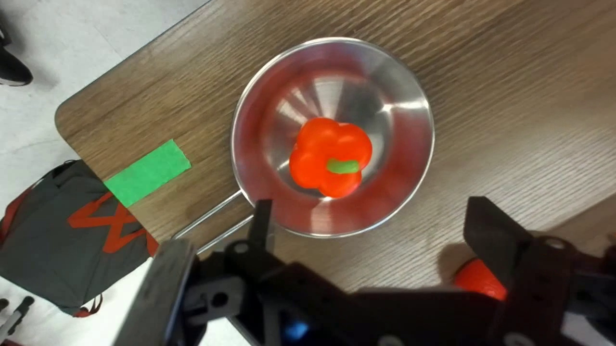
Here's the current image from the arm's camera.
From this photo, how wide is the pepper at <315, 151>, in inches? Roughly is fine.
It measures about 2in.
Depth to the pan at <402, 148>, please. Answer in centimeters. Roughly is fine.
26cm, roughly.
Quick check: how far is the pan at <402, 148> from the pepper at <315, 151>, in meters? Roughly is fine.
That's roughly 0.07m.
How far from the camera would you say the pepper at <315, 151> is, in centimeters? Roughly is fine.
The pepper at <315, 151> sits about 23cm away.
